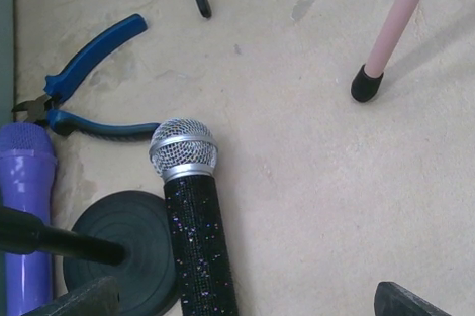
In the camera image, with column numbers increasing leftward, does the purple microphone at column 21, row 159 have a larger or smaller column number than the gripper?
Larger
If the robot finishes with the purple microphone at column 21, row 159 and moves on to the black-silver microphone at column 182, row 150, is its sideways motion in the image to the left or right?
Right
